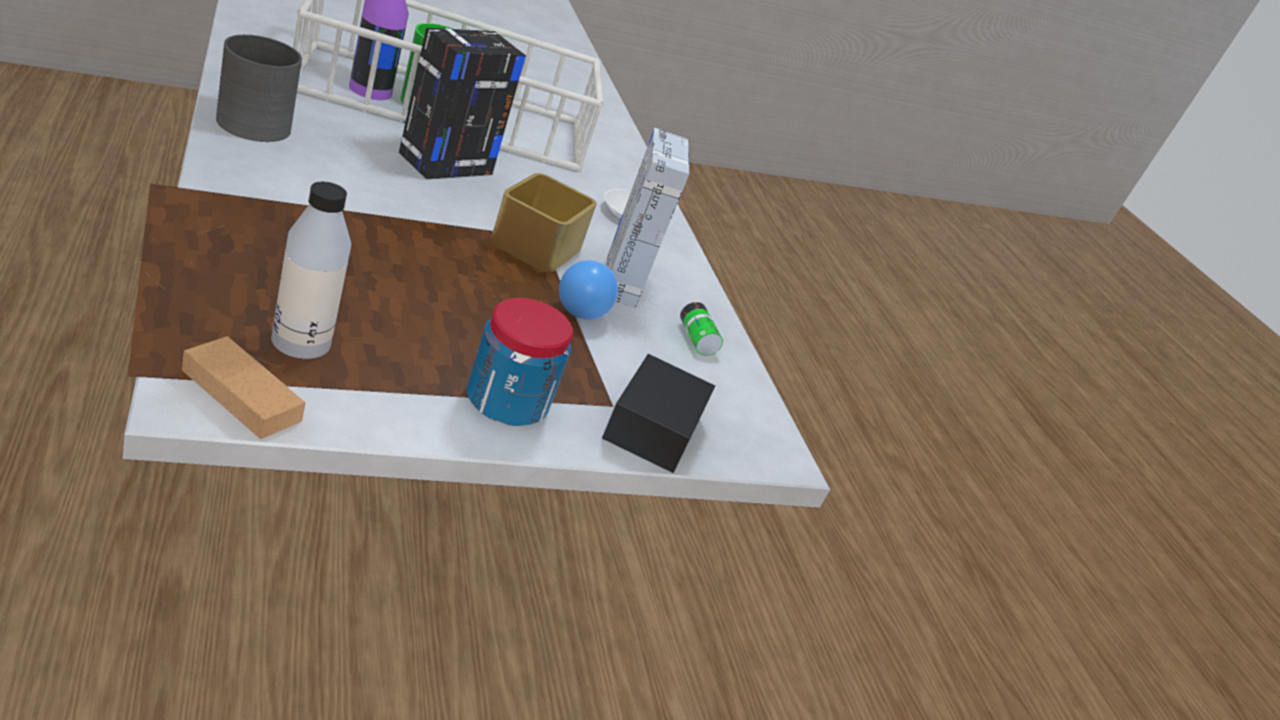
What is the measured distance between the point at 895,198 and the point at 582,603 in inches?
123.14

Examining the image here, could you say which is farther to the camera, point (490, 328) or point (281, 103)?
point (281, 103)

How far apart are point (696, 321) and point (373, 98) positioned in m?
0.593

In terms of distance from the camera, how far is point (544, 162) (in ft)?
4.652

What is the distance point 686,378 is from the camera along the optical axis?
3.322ft

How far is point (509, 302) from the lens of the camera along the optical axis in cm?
92.1

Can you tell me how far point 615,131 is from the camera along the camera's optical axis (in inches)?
63.09

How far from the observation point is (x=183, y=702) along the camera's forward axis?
1.603 meters

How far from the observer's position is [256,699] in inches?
64.87

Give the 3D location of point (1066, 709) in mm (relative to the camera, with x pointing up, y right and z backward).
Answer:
(-786, 959, -2270)

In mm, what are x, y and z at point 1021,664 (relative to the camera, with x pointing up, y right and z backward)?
(-706, 885, -2341)

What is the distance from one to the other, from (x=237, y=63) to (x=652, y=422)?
64.8cm

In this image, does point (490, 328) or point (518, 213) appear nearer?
point (490, 328)

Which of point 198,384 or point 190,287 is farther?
point 190,287

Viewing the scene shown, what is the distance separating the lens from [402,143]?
1.286m

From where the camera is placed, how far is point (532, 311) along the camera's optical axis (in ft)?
3.025

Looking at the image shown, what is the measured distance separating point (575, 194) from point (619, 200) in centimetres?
17.1
